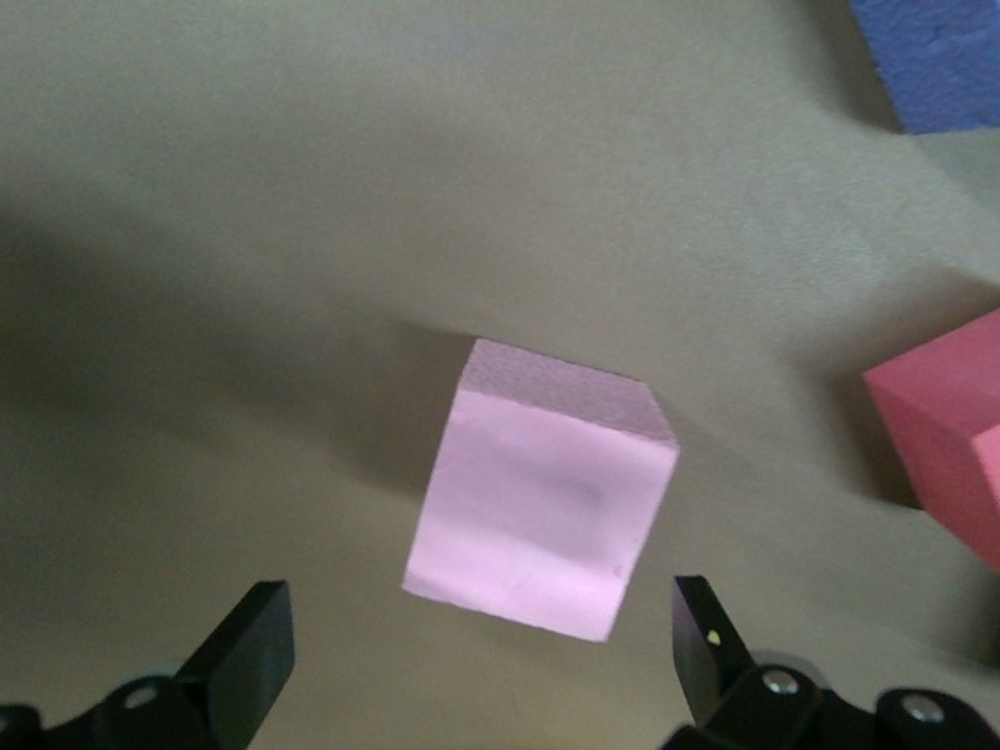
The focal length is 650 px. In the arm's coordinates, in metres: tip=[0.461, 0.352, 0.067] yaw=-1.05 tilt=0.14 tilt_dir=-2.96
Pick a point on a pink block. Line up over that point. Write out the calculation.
Pink block: pixel (543, 511)
Where the gripper would land: (487, 563)
Gap right in the picture ~ 0.015 m
Gap up in the picture ~ 0.016 m
Picture right, in the arm's axes = (cos(yaw), sin(yaw)) = (cos(-1.05), sin(-1.05)) = (0.498, -0.867)
Picture up, in the arm's axes = (-sin(yaw), cos(yaw)) = (0.867, 0.498)
Move = gap right * picture right + gap up * picture up = 0.015 * (0.498, -0.867) + 0.016 * (0.867, 0.498) = (0.021, -0.005) m
Target = tip + move = (0.461, 0.352) + (0.021, -0.005) = (0.482, 0.347) m
Distance to move = sqrt(0.021**2 + (-0.005)**2) = 0.022 m
Lined up already (within 0.02 m)? 0.022 >= 0.02, so no
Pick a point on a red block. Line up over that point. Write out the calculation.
Red block: pixel (977, 447)
Where the gripper would land: (487, 563)
Gap right in the picture ~ 0.128 m
Gap up in the picture ~ 0.032 m
Picture right, in the arm's axes = (cos(yaw), sin(yaw)) = (cos(-1.05), sin(-1.05)) = (0.498, -0.867)
Picture up, in the arm's axes = (-sin(yaw), cos(yaw)) = (0.867, 0.498)
Move = gap right * picture right + gap up * picture up = 0.128 * (0.498, -0.867) + 0.032 * (0.867, 0.498) = (0.091, -0.095) m
Target = tip + move = (0.461, 0.352) + (0.091, -0.095) = (0.552, 0.257) m
Distance to move = sqrt(0.091**2 + (-0.095)**2) = 0.132 m
Lined up already (within 0.02 m)? 0.132 >= 0.02, so no
